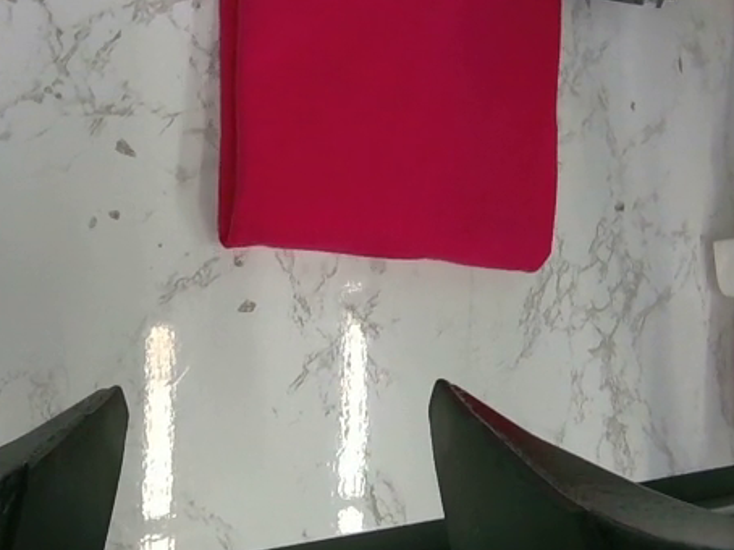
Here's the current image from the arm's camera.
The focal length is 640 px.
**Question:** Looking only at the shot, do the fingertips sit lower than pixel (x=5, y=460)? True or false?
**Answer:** false

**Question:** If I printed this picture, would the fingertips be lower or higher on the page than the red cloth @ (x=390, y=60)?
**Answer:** lower

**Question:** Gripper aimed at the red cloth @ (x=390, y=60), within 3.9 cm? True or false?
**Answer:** false

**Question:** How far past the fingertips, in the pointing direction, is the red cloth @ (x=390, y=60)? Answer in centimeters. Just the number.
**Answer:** 27.3

